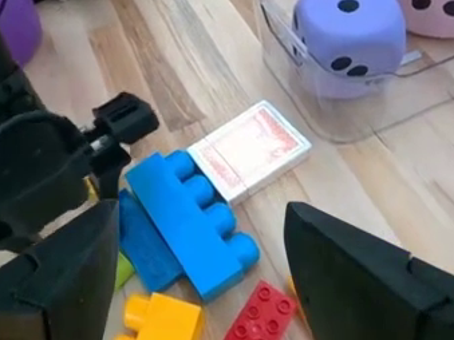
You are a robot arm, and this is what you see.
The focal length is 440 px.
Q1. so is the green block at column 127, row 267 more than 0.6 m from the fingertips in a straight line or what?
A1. No

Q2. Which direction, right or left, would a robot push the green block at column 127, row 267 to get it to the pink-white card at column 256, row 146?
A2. Right

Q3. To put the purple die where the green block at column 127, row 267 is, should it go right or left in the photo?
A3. Left

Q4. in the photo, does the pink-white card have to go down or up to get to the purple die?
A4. Up

